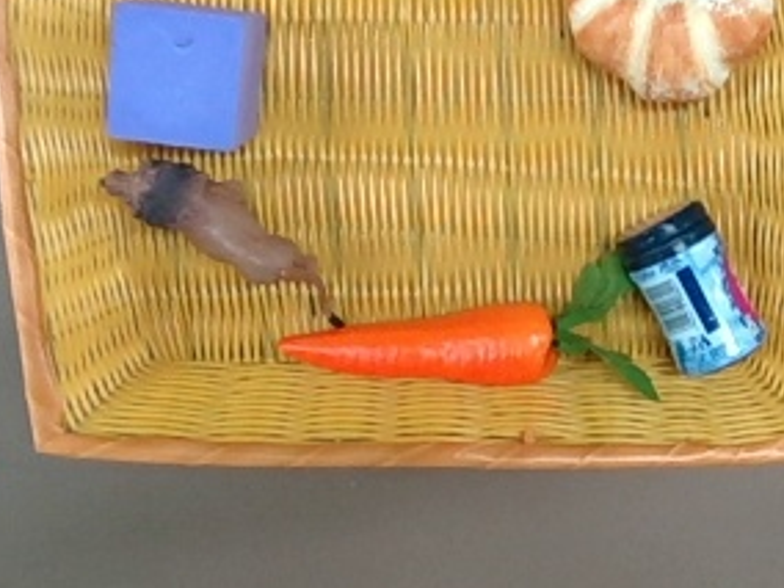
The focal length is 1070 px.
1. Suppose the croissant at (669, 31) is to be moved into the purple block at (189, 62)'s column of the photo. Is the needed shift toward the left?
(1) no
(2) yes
2
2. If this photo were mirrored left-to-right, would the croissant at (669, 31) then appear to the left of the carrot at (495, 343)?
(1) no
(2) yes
2
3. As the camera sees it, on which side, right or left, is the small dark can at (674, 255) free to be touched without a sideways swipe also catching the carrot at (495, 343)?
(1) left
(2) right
2
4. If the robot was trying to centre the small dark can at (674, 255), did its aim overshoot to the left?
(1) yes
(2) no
1
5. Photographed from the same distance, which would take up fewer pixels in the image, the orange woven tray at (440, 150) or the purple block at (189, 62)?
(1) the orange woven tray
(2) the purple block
2
